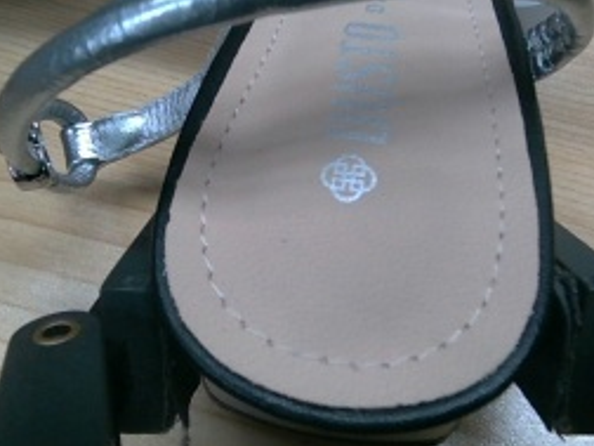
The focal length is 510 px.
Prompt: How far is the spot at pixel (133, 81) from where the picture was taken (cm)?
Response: 15.1 cm.

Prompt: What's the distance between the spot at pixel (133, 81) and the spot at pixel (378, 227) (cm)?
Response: 11.5 cm.

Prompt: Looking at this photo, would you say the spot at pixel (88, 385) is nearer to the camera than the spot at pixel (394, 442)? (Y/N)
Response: Y.

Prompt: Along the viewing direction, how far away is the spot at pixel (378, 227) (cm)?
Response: 6.2 cm.

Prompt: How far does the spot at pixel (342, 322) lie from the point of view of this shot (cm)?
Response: 5.7 cm.

